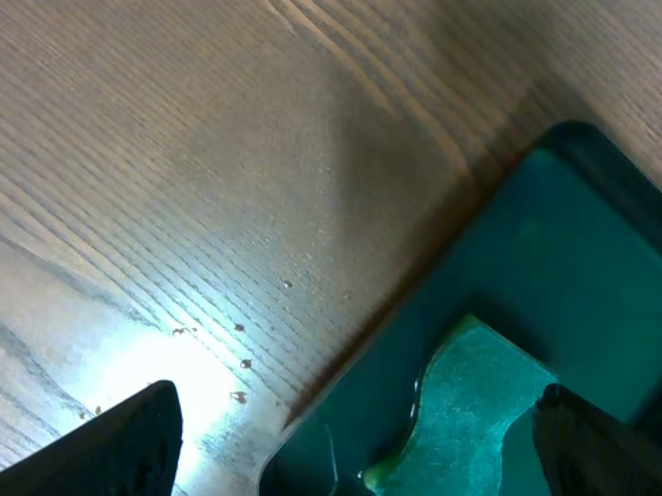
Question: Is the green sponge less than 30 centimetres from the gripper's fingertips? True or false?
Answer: true

